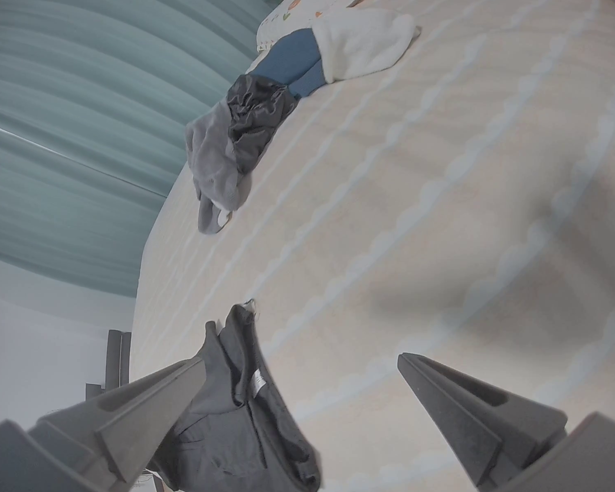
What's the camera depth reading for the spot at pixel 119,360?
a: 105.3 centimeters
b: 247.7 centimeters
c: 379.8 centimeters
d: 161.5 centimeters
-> d
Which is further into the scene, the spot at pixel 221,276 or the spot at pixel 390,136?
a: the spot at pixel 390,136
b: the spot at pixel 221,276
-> b
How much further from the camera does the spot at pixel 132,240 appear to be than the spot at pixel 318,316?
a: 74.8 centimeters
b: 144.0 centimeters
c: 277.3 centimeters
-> b
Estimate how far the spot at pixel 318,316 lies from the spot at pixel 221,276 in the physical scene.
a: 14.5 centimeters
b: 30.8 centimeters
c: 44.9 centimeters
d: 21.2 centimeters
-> d
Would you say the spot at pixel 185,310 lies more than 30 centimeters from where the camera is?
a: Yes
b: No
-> a
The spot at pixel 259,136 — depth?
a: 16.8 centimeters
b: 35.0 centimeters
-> b
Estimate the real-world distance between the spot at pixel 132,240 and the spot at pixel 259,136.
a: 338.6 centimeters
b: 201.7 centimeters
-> b
